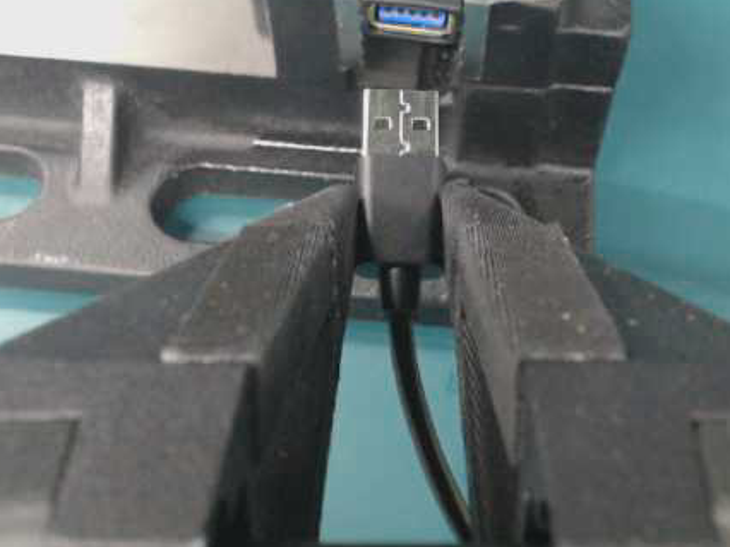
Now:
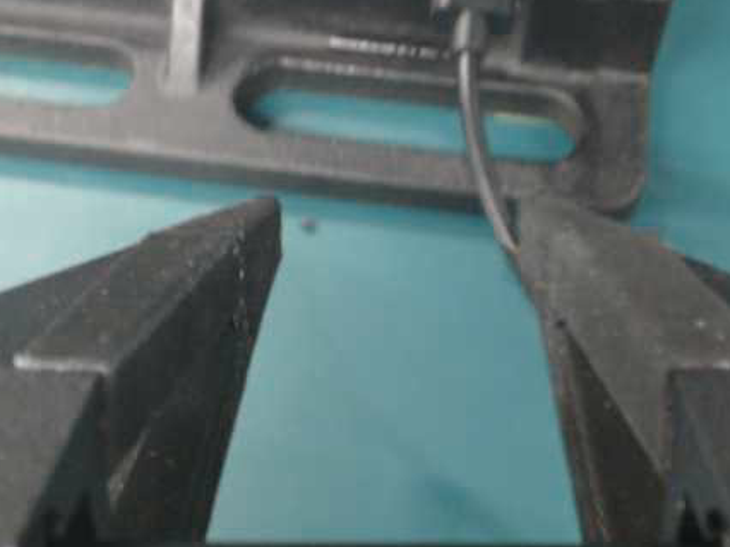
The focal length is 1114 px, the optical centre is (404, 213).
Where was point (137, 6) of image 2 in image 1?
[45, 109]
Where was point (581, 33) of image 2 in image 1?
[519, 129]
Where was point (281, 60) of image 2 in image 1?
[202, 165]
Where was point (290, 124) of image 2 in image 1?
[211, 232]
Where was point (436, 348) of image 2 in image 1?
[375, 475]
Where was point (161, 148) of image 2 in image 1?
[72, 264]
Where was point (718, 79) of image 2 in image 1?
[663, 170]
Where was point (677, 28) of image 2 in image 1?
[618, 117]
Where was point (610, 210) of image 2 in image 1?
hidden
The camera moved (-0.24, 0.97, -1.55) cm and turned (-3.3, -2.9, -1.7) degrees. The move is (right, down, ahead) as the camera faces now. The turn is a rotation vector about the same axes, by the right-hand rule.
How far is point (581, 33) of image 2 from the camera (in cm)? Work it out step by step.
Same point in image 1: (519, 129)
Lens distortion: small
With the camera's turn undone = (519, 129) rotated by (3.3, 2.9, 1.7) degrees = (581, 68)
Parallax in y = 68 - 33 = 35 px
Pixels from centre = 68 - 213 = -145 px
Depth = (focal length * move down - pixels from centre * move ahead) / parallax = (1114 * 0.97 - (-145) * (-1.55)) / 35 = (1080.58 - 224.75) / 35 = 855.83 / 35 = 24.5 cm
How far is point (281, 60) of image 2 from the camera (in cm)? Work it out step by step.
Same point in image 1: (202, 165)
Lens distortion: small
With the camera's turn undone = (202, 165) rotated by (3.3, 2.9, 1.7) degrees = (261, 96)
Parallax in y = 96 - 60 = 36 px
Pixels from centre = 96 - 213 = -117 px
Depth = (focal length * move down - pixels from centre * move ahead) / parallax = (1114 * 0.97 - (-117) * (-1.55)) / 36 = (1080.58 - 181.35) / 36 = 899.23 / 36 = 25.0 cm
